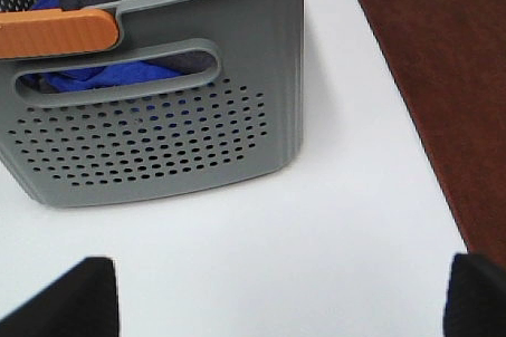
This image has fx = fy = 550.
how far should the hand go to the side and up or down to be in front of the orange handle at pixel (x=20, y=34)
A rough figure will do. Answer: 13 centimeters to the left; 3 centimeters up
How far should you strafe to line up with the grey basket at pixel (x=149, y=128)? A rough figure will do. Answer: 9 centimeters to the left
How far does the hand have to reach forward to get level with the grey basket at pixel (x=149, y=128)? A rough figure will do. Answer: about 25 centimeters
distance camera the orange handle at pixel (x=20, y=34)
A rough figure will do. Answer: about 29 centimeters
